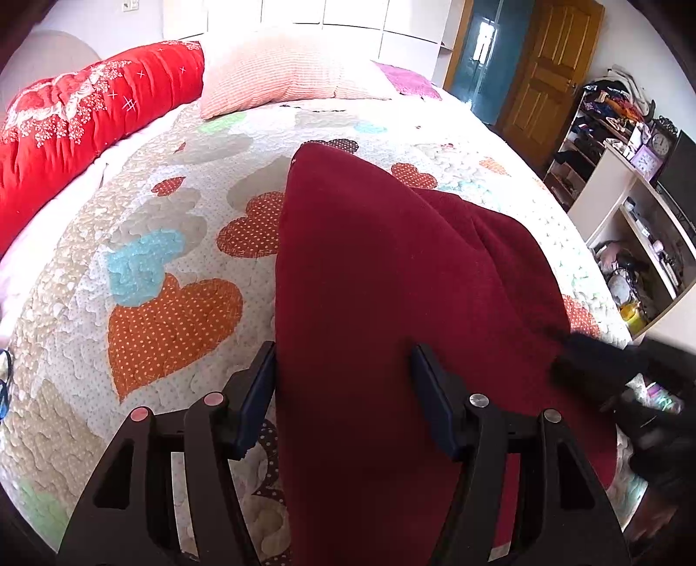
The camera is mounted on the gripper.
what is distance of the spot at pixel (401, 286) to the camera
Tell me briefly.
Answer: About 12.3 centimetres.
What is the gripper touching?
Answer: A dark red piece of fabric.
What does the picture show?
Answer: A black gripper is at a dark red cloth on a bed with a heart-patterned quilt, with pillows, a wooden door and cluttered shelves in the background.
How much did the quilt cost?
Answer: I can't tell the quilt's price from a photo.
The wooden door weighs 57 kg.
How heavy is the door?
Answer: The door weighs 57 kg.
